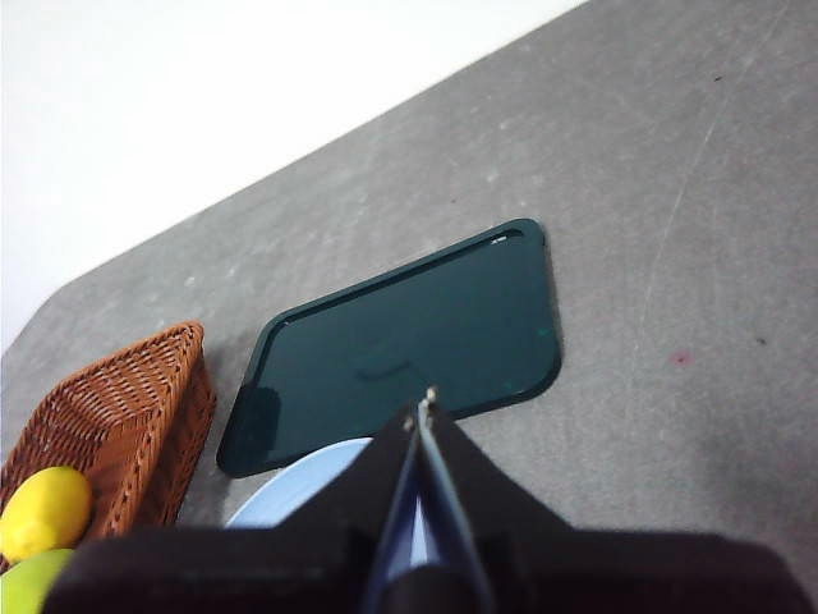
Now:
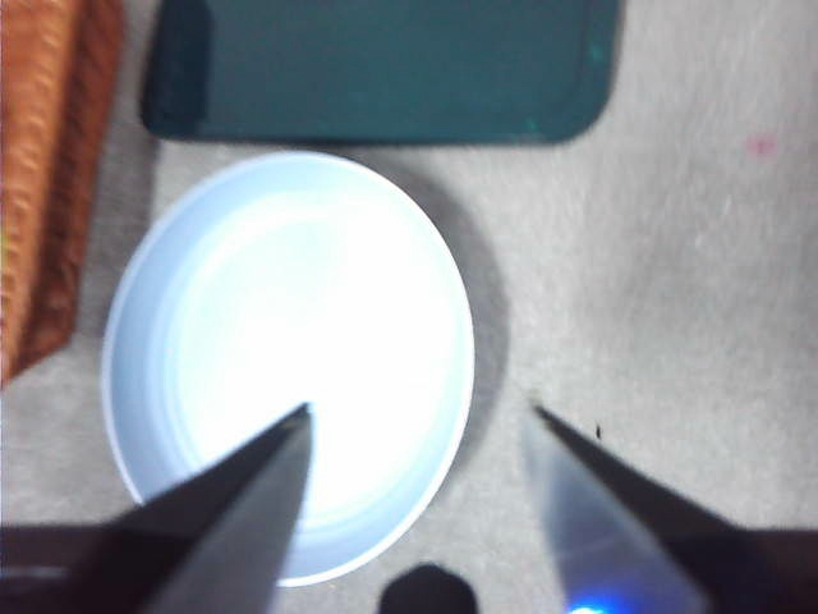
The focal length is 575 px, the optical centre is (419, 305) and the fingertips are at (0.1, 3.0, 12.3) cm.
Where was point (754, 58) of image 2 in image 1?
[654, 310]
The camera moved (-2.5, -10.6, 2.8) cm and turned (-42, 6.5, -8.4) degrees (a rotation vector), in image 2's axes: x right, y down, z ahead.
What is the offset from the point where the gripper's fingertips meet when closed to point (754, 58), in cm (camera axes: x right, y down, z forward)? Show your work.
Match in image 1: (654, 310)
Lens distortion: small
With the camera's turn undone = (654, 310) rotated by (42, -6.5, 8.4) degrees = (668, -143)
Shift in y = -143 − 58 = -201 px
Pixels from centre = -143 − 305 = -448 px
Depth = (focal length × move down − pixels from centre × move ahead) / shift = (575 × (-10.6) − (-448) × 2.8) / (-201) = (-6095 − (-1254.4)) / (-201) = -4840.6 / (-201) = 24.1 cm
Right of the camera = (x − centre x) × depth / focal length = (754 − 419) × 24.1 / 575 = 14.0 cm
Down from the camera = (y − centre y) × depth / focal length = (58 − 305) × 24.1 / 575 = -10.4 cm
Offset = (right, down, depth) − fingertips = (14.0, -10.4, 24.1) − (0.1, 3.0, 12.3) = (13.9, -13.4, 11.8) cm
Between the fingers? no
